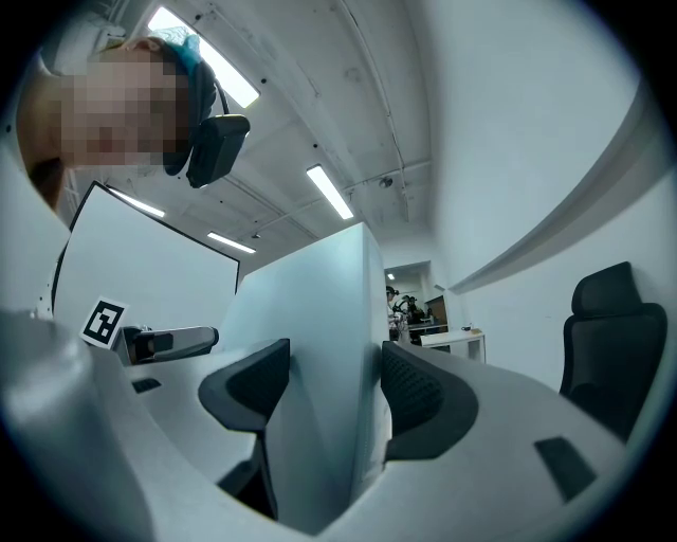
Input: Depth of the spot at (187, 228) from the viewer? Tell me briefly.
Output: Depth: 366 centimeters.
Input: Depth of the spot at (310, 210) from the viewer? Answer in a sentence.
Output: I'd say 334 centimeters.
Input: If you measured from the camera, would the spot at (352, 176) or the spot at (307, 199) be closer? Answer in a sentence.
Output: The nearer one is the spot at (352, 176).
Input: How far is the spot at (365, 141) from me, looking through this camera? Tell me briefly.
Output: 181 centimeters from the camera.
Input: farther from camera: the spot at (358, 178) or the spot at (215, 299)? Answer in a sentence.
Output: The more distant is the spot at (358, 178).
